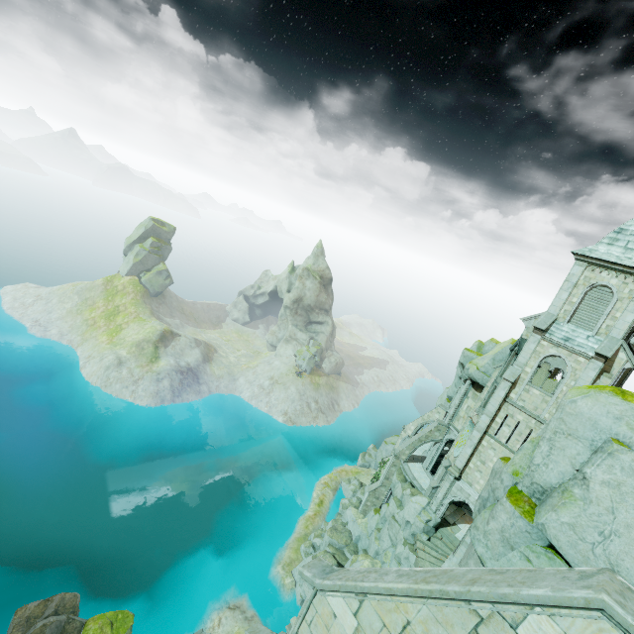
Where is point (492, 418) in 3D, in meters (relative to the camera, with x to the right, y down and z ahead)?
(15.15, 8.75, 27.31)

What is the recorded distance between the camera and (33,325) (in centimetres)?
6391

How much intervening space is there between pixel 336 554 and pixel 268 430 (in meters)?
27.8

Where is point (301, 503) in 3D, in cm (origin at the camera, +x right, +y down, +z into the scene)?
(-229, 2781, 4722)

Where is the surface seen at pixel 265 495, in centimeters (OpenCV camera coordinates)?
(-772, 2706, 4797)

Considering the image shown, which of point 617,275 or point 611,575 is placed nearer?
point 611,575

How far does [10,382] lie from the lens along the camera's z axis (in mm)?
54656

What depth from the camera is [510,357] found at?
2730 centimetres

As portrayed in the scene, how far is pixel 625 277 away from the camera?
22.4 meters

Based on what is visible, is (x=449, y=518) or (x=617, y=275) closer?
(x=617, y=275)

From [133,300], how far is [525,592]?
3080 inches

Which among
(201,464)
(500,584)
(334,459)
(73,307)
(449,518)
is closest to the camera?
(500,584)

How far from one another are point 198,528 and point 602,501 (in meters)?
48.8

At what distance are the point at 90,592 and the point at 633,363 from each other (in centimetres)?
5277

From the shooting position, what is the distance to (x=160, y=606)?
31797 mm

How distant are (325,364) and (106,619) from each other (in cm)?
5507

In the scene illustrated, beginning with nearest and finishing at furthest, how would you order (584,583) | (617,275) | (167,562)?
(584,583) < (617,275) < (167,562)

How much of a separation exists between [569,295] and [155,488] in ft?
187

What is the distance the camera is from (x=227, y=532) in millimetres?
42375

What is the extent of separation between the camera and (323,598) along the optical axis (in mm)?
8688

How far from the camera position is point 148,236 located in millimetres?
75000

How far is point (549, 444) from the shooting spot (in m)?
9.57

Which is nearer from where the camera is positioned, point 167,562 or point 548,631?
point 548,631
